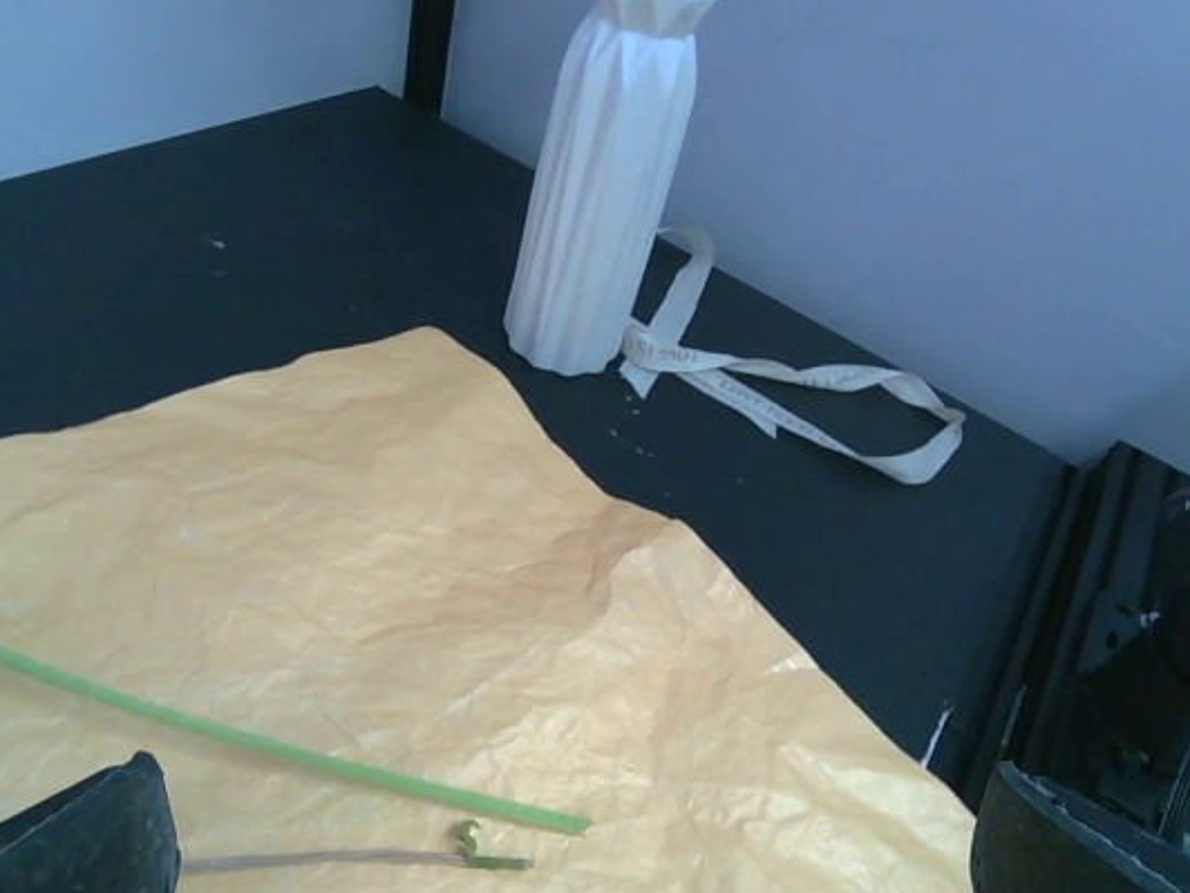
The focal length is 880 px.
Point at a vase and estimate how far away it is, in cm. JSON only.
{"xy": [625, 95], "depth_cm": 46.5}
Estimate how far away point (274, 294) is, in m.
0.59
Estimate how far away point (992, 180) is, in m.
0.66
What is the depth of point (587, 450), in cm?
54.9
